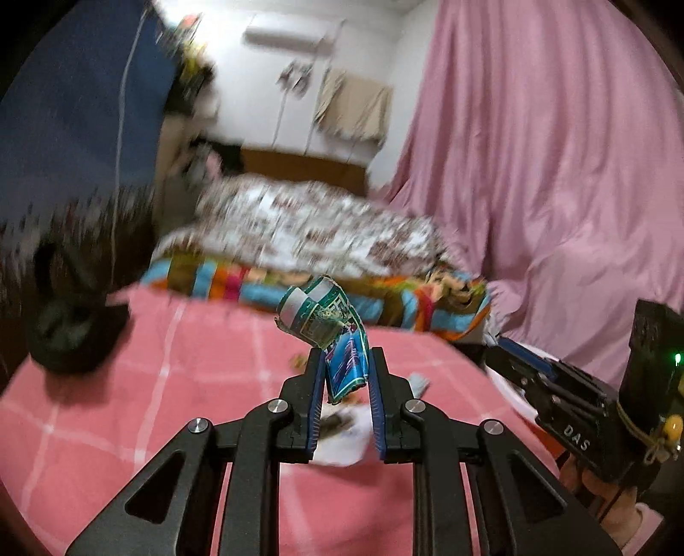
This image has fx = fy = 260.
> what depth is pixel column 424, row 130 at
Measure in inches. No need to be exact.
63 inches
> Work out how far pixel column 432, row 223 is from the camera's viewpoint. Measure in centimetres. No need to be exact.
135 centimetres
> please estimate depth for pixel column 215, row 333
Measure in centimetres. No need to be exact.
29 centimetres
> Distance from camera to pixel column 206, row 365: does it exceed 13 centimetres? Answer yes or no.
yes
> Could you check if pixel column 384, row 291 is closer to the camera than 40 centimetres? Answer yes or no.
no
